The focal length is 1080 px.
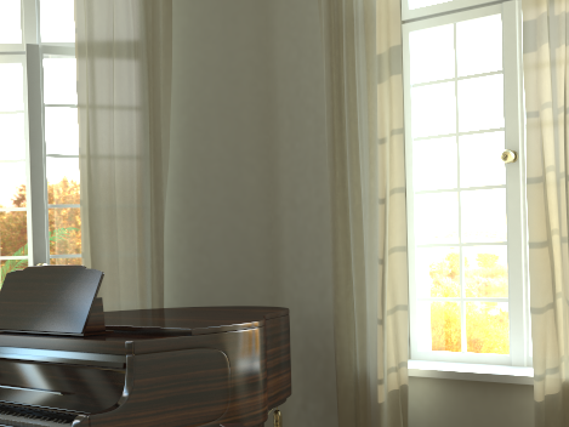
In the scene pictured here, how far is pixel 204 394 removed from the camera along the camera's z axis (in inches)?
163

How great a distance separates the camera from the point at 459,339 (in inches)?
222

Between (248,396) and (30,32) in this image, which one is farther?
(30,32)

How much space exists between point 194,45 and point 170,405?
2771mm

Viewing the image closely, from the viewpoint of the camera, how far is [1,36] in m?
6.52

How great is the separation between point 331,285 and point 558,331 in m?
1.25

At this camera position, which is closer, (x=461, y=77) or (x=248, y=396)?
(x=248, y=396)

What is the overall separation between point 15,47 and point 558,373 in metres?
3.73

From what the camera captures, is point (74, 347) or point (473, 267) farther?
point (473, 267)

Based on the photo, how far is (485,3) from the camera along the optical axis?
555cm

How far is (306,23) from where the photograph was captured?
236 inches

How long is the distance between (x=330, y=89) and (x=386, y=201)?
713 millimetres

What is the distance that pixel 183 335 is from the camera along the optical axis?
13.5 ft

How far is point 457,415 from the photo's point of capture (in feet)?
17.3

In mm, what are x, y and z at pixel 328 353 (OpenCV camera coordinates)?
(240, 769, 5871)

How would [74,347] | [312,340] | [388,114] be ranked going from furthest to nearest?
[312,340] > [388,114] > [74,347]

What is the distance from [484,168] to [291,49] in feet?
4.31

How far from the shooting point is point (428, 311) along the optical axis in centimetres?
579

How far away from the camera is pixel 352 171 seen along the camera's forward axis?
5.53 meters

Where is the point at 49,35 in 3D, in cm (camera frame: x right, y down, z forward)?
(-141, -106, 652)

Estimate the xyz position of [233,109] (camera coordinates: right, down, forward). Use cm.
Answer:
(-29, -59, 620)

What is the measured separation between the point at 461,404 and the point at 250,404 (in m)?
1.36

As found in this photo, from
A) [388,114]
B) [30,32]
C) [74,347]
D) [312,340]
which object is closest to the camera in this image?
[74,347]
